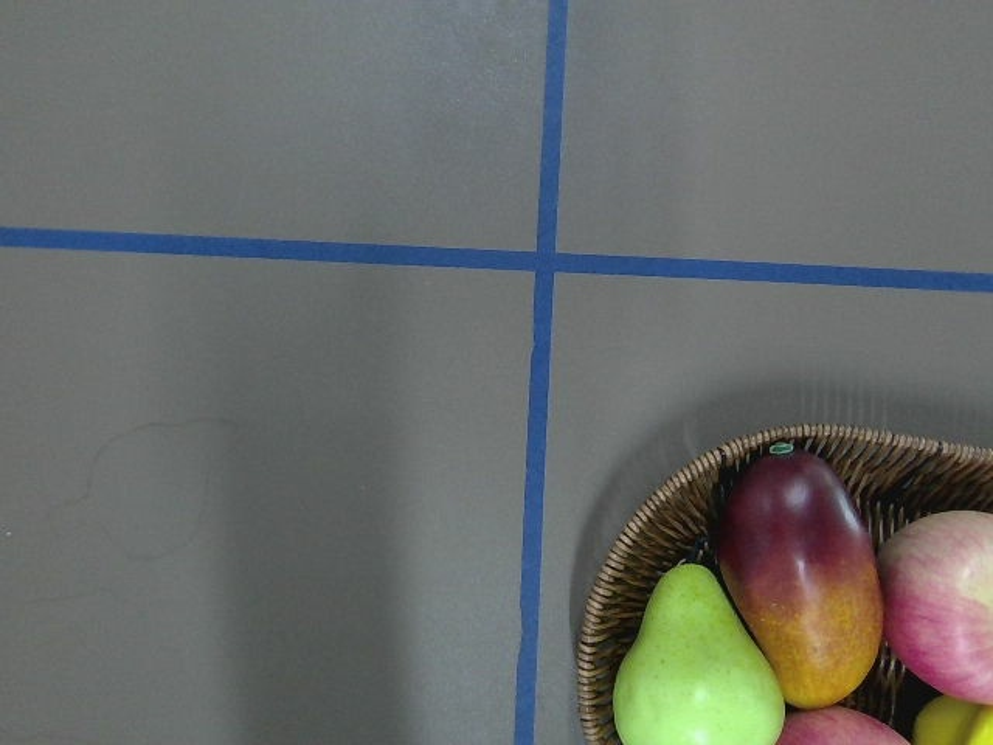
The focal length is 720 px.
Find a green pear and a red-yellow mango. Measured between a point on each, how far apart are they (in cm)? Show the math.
Green pear: at (697, 675), depth: about 30.6 cm
Red-yellow mango: at (799, 576), depth: about 30.8 cm
Difference across the image: about 6.1 cm
Depth difference = 30.8 - 30.6 = 0.2 cm
Total distance = sqrt(difference across the image^2 + depth difference^2) = sqrt(6.1^2 + 0.2^2) = 6.1 cm
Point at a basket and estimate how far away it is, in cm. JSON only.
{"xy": [652, 514], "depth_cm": 33.5}
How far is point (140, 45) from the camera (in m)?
0.373
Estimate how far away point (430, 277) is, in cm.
37.5
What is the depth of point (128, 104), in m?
0.373
